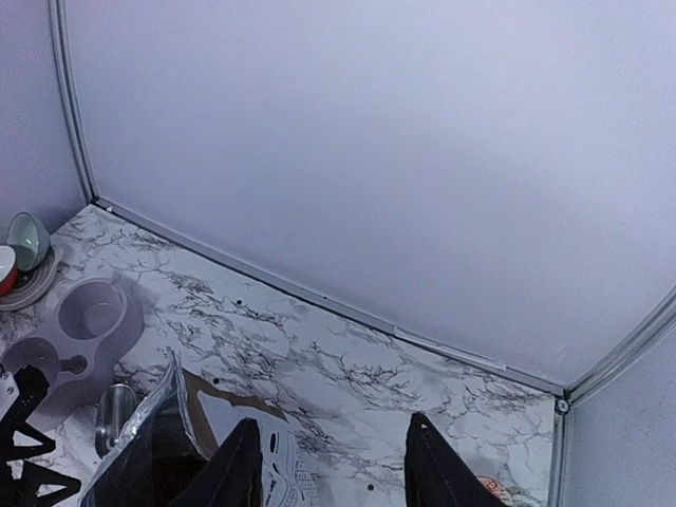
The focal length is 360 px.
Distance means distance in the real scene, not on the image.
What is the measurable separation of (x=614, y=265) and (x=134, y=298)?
79.4 cm

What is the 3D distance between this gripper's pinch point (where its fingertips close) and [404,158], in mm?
421

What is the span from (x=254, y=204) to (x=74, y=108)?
0.509m

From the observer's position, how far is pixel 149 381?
19.39 inches

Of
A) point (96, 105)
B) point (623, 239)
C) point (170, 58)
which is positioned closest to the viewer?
point (623, 239)

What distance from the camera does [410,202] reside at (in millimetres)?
502

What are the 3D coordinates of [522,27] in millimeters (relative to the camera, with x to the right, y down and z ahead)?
(212, -244, 309)

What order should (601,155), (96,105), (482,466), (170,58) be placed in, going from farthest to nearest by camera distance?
1. (96,105)
2. (170,58)
3. (482,466)
4. (601,155)

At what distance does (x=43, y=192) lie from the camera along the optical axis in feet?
2.174

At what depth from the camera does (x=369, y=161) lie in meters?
0.487

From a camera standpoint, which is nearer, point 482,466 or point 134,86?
point 482,466

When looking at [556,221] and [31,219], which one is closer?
[556,221]

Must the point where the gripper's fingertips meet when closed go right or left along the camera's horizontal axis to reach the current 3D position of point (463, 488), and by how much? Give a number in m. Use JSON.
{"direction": "right", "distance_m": 0.025}

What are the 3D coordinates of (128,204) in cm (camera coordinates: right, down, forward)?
(-47.7, -11.0, 77.2)

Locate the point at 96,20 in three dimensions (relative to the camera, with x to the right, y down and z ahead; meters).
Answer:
(-0.437, -0.432, 0.491)

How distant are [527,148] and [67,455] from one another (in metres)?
0.752

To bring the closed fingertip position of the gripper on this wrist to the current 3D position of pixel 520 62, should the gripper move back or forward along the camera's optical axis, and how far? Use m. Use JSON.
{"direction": "forward", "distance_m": 0.240}

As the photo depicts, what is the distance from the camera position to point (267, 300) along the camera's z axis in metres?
0.646

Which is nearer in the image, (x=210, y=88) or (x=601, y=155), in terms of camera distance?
(x=601, y=155)

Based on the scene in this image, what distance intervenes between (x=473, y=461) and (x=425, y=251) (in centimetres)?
34.1

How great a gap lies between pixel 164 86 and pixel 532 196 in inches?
23.42

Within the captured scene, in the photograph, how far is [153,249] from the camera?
69.0 centimetres

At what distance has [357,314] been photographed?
2.152 feet

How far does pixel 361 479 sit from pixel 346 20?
599mm

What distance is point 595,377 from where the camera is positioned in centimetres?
52.3

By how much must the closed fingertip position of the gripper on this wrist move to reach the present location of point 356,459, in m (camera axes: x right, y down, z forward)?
(0.038, 0.245, 0.365)

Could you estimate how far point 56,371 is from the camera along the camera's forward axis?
0.447 meters
